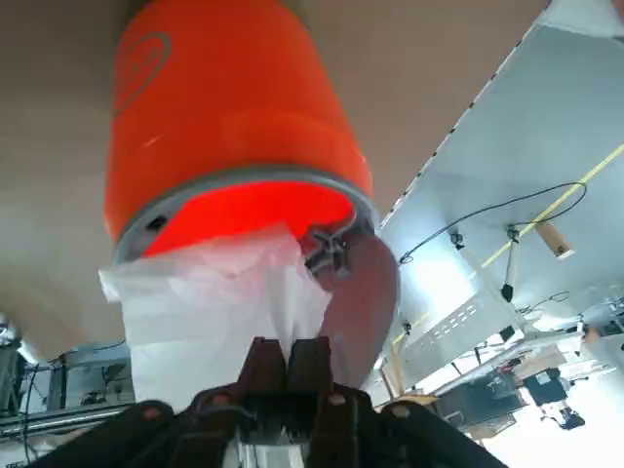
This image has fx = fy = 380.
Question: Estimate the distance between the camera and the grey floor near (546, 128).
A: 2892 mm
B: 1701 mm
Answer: B

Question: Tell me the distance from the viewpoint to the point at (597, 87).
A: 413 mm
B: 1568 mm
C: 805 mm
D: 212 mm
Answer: B

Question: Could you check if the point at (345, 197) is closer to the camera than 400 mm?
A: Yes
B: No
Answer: A

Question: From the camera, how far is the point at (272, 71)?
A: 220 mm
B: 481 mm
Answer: A

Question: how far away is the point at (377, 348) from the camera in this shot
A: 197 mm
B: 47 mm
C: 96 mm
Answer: A

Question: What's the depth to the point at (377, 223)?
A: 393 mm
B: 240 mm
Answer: B

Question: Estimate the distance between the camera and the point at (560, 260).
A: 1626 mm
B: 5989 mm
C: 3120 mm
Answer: C

